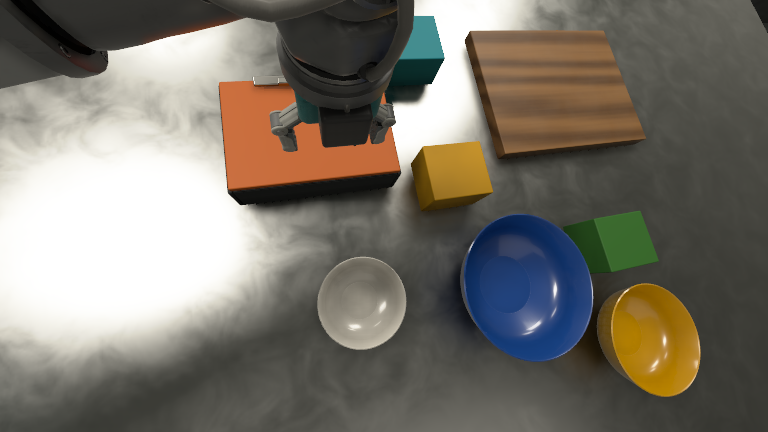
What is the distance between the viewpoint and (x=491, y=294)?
43.8 cm

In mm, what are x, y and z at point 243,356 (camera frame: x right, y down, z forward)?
(-174, 174, 366)

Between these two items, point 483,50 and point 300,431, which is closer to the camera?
point 300,431

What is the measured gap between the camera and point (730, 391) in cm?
48.5

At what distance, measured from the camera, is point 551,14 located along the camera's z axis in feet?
2.006

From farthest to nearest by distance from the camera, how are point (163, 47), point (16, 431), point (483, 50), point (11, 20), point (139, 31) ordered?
point (483, 50) → point (163, 47) → point (16, 431) → point (139, 31) → point (11, 20)

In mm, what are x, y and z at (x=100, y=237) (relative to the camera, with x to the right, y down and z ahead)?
(-351, 27, 367)

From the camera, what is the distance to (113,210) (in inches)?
14.81

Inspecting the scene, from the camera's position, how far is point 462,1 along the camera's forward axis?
1.880 feet

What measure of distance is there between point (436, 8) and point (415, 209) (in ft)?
1.301

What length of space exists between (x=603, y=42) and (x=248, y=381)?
0.841 meters

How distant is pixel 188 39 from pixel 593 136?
26.91 inches

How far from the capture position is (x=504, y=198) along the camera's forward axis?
1.603ft

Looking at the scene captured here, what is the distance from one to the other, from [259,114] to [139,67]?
21.6 centimetres

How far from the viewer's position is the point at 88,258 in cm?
35.9

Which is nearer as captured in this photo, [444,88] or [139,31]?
[139,31]

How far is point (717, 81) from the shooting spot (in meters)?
0.663

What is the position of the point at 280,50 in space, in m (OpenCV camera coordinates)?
(-0.058, -0.093, 0.167)

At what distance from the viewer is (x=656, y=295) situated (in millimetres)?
454

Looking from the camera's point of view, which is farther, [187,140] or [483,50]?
[483,50]

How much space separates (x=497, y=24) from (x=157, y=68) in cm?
59.0

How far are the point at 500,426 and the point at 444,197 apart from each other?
322mm

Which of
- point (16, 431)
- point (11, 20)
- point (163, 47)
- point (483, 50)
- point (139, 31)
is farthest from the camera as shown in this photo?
point (483, 50)
